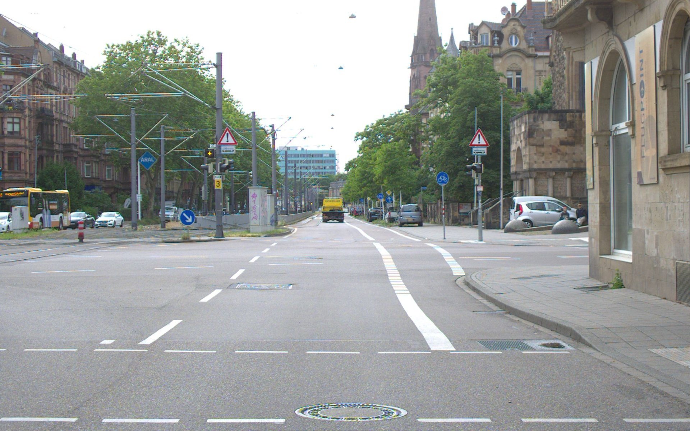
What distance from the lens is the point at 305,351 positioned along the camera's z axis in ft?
40.6

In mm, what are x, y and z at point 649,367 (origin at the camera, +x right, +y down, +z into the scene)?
(2795, 1413, 11218)

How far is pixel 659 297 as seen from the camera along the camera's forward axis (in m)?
17.6

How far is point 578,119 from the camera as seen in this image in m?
71.9

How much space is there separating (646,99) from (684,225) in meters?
2.65

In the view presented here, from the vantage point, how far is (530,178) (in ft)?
253

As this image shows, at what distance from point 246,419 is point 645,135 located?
38.1ft

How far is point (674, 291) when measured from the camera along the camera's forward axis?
55.8ft

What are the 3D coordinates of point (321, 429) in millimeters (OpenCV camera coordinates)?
(-137, 1411, 8026)

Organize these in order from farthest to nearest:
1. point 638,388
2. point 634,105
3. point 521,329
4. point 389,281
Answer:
point 389,281 → point 634,105 → point 521,329 → point 638,388

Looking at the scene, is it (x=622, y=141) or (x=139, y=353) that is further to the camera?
(x=622, y=141)

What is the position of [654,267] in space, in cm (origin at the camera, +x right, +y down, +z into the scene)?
(457, 81, 1805)

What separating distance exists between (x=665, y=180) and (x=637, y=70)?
2.23m

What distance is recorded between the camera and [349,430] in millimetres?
7945

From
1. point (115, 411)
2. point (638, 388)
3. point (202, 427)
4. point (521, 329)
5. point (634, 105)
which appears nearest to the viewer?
point (202, 427)

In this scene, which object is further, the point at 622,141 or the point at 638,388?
the point at 622,141

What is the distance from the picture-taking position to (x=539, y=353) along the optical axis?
12.4m

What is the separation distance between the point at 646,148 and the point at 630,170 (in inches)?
103

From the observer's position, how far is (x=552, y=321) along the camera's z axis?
1555 cm

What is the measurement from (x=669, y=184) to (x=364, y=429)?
10277mm

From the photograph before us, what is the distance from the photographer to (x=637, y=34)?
1889 centimetres

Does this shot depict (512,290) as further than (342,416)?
Yes

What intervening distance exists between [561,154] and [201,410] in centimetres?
6481
